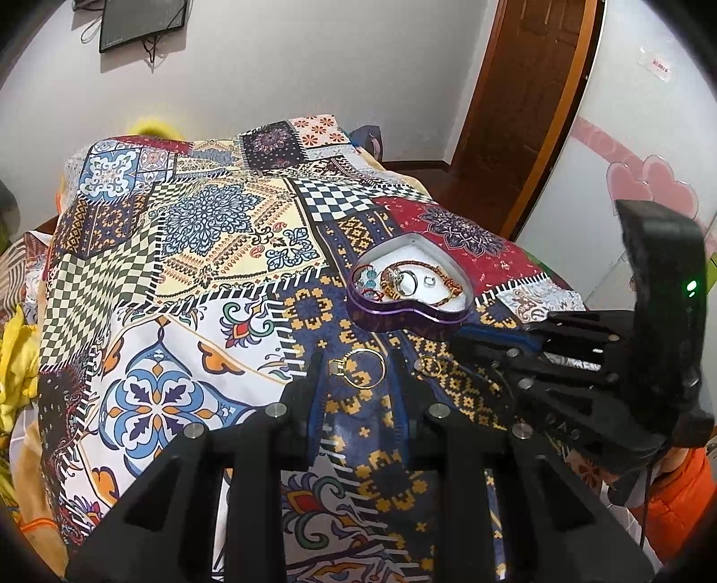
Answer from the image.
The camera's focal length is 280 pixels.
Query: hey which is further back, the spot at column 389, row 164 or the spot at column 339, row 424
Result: the spot at column 389, row 164
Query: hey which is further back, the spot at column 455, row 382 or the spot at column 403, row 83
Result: the spot at column 403, row 83
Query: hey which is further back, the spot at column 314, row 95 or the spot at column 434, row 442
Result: the spot at column 314, row 95
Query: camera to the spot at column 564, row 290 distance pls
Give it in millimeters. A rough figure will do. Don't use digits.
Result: two hundred sixty-three millimetres
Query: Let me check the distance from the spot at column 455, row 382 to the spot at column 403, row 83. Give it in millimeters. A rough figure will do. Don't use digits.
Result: one thousand seven hundred ninety-two millimetres
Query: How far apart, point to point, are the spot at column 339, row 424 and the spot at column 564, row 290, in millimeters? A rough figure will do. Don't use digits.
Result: two hundred ninety-one millimetres
